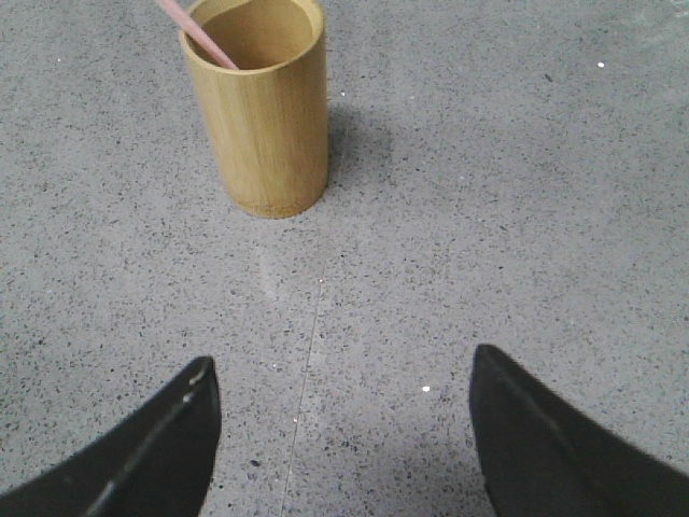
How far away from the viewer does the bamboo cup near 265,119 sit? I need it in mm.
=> 300 millimetres
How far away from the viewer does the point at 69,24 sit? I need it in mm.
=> 500 millimetres
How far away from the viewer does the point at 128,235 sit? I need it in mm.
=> 371 millimetres
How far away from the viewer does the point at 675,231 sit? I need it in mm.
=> 379 millimetres
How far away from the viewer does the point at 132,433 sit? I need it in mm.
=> 82 millimetres
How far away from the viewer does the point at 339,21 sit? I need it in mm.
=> 508 millimetres
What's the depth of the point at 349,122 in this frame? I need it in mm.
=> 435 millimetres
